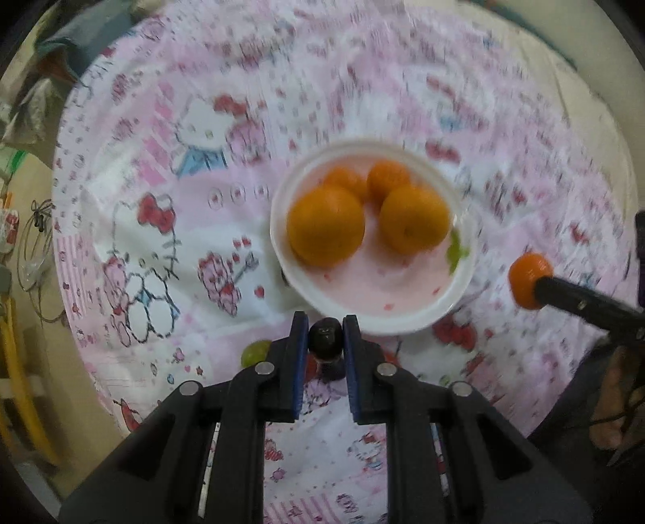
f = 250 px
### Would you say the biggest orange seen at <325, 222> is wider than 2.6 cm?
yes

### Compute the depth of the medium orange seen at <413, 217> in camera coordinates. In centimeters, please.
19.1 cm

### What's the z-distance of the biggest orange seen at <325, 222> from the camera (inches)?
7.2 in

